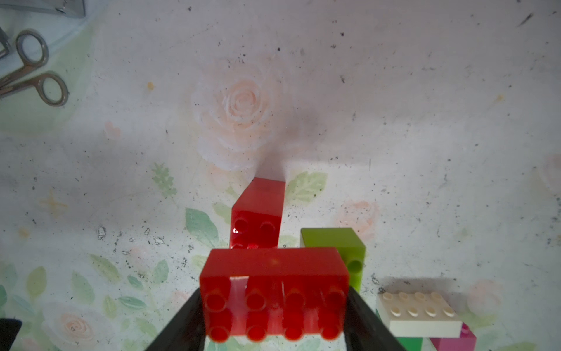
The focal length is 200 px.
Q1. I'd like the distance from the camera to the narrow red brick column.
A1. about 12.9 cm

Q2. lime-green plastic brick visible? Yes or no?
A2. yes

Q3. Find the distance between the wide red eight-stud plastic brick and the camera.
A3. about 8.4 cm

